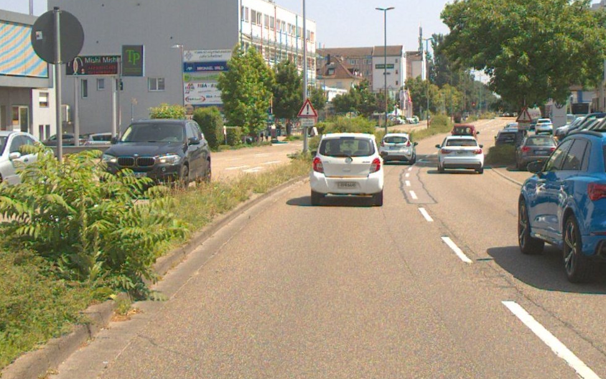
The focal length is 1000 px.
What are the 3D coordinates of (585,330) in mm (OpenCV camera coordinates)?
(2208, 1050, 7885)

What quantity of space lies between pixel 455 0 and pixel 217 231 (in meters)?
43.2

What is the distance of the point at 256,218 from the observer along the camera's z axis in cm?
1824

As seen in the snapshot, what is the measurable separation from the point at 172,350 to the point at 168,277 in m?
3.51

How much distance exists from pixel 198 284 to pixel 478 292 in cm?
278

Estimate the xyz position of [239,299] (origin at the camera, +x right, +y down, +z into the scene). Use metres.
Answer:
(-0.58, 0.96, 9.35)

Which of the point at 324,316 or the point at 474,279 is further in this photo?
the point at 474,279

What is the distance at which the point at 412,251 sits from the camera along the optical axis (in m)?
13.3

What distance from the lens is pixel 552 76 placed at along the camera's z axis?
52370mm

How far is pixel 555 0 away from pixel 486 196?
2438cm

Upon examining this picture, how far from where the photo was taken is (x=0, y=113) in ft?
178

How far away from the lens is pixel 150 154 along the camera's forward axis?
22864 millimetres

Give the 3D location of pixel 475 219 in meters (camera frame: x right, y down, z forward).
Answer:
(3.14, 0.51, 18.30)

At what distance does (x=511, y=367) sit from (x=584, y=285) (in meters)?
3.88

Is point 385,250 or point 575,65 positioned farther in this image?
point 575,65

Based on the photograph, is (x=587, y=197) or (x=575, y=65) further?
(x=575, y=65)

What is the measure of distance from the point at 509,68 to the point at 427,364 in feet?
130

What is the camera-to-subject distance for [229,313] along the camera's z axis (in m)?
8.62

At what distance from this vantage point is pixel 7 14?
5184cm

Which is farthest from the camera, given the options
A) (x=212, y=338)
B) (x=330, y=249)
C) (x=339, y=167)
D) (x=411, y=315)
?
(x=339, y=167)

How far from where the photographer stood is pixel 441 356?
697 centimetres

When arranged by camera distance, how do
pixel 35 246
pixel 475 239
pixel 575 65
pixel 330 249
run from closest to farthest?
pixel 35 246
pixel 330 249
pixel 475 239
pixel 575 65

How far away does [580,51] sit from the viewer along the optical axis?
45.6 meters
